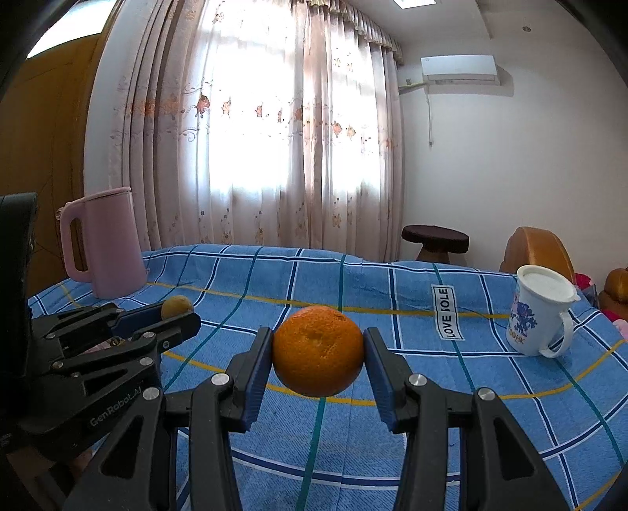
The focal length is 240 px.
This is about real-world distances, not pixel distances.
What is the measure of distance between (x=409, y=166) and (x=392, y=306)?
7.807 feet

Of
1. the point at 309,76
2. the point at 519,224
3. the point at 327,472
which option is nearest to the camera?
the point at 327,472

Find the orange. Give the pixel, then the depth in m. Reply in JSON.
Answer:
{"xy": [318, 351], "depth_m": 0.100}

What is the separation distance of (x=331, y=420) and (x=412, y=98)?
2.83m

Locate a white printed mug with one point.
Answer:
[539, 315]

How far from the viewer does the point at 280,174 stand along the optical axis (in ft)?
4.38

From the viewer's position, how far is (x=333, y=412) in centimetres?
18.2

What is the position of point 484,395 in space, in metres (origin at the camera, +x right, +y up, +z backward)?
(0.059, -0.044, -0.061)

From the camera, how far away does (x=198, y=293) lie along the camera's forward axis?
0.39 metres

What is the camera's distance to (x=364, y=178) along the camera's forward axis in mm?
1926

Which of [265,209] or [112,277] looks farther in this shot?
[265,209]

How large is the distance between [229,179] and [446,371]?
3.972 feet

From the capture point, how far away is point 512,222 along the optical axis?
1653 mm

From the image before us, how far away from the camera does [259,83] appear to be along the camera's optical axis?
1021mm

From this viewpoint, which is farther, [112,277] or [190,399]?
[112,277]

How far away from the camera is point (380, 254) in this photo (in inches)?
87.98

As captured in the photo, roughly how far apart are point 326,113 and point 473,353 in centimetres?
163.4

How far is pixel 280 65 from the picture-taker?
1045 mm

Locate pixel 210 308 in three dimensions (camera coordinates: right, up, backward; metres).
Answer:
(-0.167, -0.059, -0.349)

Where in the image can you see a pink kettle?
(107, 244)
